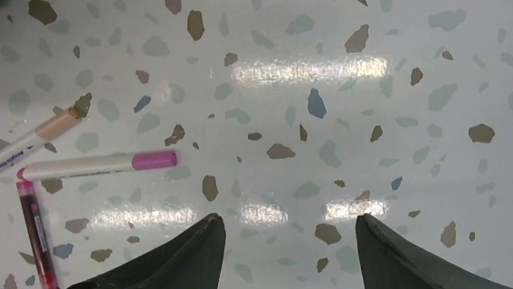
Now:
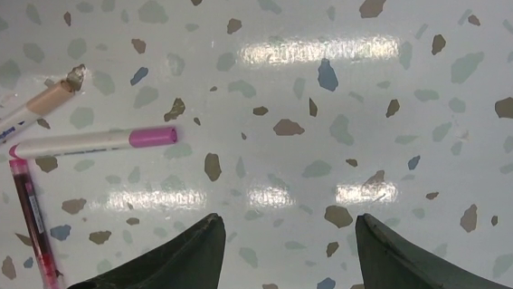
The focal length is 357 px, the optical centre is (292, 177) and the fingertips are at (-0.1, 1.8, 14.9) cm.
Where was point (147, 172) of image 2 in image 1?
[148, 193]
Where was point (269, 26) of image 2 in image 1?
[262, 60]
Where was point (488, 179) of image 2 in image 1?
[465, 198]
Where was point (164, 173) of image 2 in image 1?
[164, 194]
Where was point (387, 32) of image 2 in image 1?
[370, 65]
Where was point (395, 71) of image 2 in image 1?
[378, 100]
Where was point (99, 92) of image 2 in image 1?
[104, 119]
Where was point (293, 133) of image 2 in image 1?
[285, 157]
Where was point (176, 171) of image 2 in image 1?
[176, 192]
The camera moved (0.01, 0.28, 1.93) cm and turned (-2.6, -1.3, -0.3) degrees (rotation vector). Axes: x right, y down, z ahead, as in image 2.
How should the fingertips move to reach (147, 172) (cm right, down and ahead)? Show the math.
In image 1: (148, 193)
Lens distortion: small
Corrected for the turn = (148, 193) rotated by (2.6, 1.3, 0.3) degrees = (157, 176)
Parallax in x = 157 - 147 = 10 px
Pixels from centre = 157 - 292 = -135 px
Depth = (focal length * move right - pixels from centre * move ahead) / parallax = (357 * 0.01 - (-135) * 1.93) / 10 = (3.57 - (-260.55)) / 10 = 264.12 / 10 = 26.4 cm
Right of the camera = (x - centre x) * depth / focal length = (147 - 292) * 26.4 / 357 = -10.7 cm
Down from the camera = (y - centre y) * depth / focal length = (172 - 177) * 26.4 / 357 = -0.4 cm
From the fingertips = (right, down, depth) - fingertips = (-10.7, -0.4, 26.4) - (-0.1, 1.8, 14.9) = (-10.6, -2.2, 11.5) cm
Between the fingers? no
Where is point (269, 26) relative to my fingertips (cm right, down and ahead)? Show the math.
In image 1: (262, 60)
Lens distortion: small
Corrected for the turn = (262, 60) rotated by (2.6, 1.3, 0.3) degrees = (270, 42)
Parallax in y = 42 - 26 = 16 px
Pixels from centre = 42 - 177 = -135 px
Depth = (focal length * move down - pixels from centre * move ahead) / parallax = (357 * 0.28 - (-135) * 1.93) / 16 = (99.96 - (-260.55)) / 16 = 360.51 / 16 = 22.5 cm
Right of the camera = (x - centre x) * depth / focal length = (269 - 292) * 22.5 / 357 = -1.4 cm
Down from the camera = (y - centre y) * depth / focal length = (26 - 177) * 22.5 / 357 = -9.5 cm
From the fingertips = (right, down, depth) - fingertips = (-1.4, -9.5, 22.5) - (-0.1, 1.8, 14.9) = (-1.3, -11.3, 7.6) cm
Between the fingers? no
